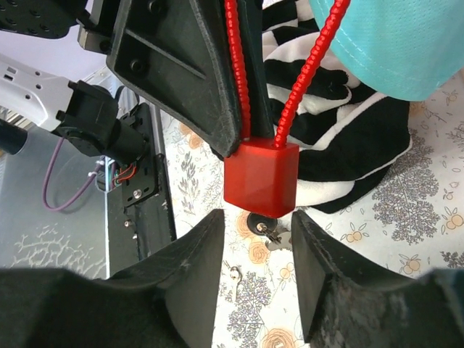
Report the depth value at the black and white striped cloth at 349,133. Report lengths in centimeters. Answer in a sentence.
I'd estimate 29.0 centimetres.
